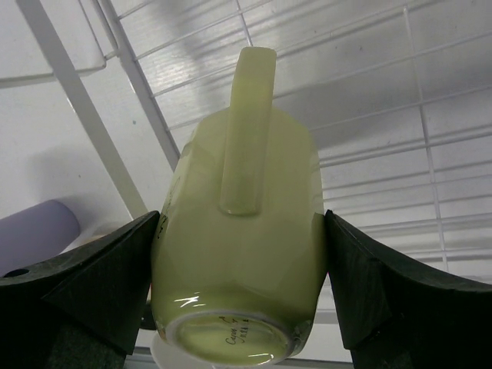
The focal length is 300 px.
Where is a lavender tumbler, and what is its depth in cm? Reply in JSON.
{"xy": [38, 232], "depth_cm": 33.2}
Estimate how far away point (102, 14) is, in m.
0.196
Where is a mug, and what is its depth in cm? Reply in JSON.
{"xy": [240, 257], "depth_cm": 10.0}
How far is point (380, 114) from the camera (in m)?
0.220
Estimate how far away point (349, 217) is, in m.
0.263
